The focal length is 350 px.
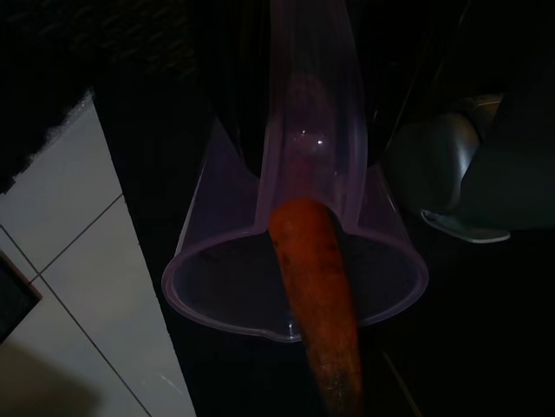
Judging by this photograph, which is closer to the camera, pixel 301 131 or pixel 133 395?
pixel 301 131

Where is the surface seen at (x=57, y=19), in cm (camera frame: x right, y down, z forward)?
(-28.6, -25.6, 44.7)

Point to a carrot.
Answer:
(316,287)

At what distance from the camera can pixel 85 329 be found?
641mm

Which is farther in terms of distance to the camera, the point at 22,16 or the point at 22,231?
the point at 22,231

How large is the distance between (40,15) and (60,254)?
1.339 feet

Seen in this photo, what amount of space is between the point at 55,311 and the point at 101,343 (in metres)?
0.110

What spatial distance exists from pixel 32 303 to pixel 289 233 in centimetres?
76.8

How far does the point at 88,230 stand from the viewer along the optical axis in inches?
25.27

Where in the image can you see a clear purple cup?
[234, 282]

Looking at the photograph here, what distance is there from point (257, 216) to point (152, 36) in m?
0.576

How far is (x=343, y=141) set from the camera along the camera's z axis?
2.88 inches

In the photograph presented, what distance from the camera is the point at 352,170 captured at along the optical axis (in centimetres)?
7.4

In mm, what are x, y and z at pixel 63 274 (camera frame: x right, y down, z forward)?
(-402, 112, 647)

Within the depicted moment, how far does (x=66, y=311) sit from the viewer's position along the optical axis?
64.5cm

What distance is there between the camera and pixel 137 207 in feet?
2.075

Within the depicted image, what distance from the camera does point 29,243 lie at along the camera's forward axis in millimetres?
655

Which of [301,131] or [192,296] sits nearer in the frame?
[301,131]

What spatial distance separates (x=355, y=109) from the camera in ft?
0.238
